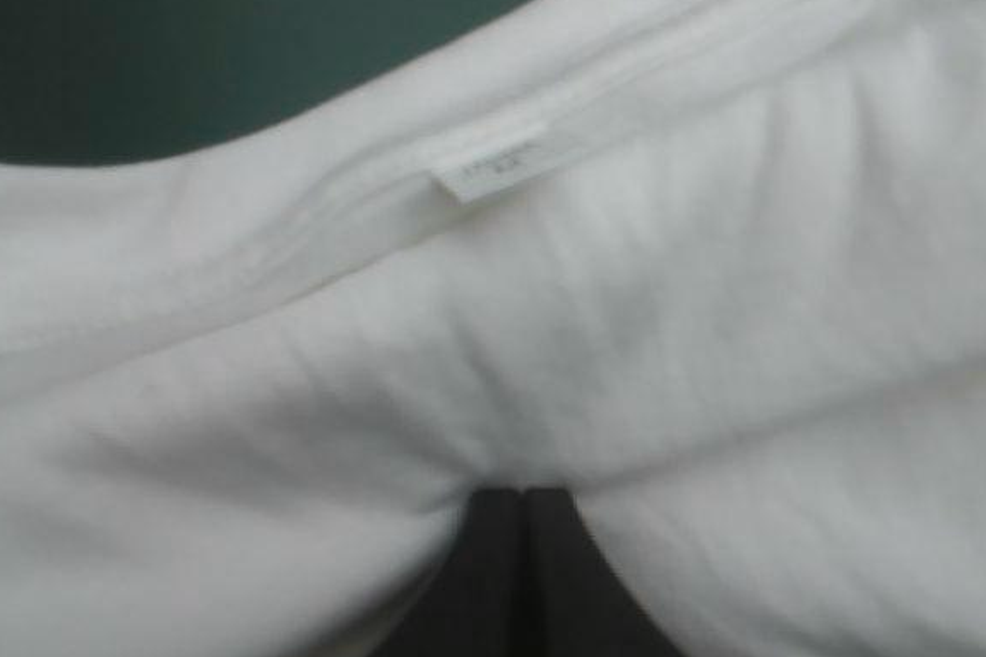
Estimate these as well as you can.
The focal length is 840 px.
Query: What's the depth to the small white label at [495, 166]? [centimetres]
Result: 11.8 centimetres.
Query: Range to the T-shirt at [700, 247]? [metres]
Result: 0.123 metres.
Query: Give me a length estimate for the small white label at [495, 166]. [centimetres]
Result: 2.0 centimetres.
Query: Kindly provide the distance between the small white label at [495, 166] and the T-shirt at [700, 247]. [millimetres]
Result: 32 millimetres.
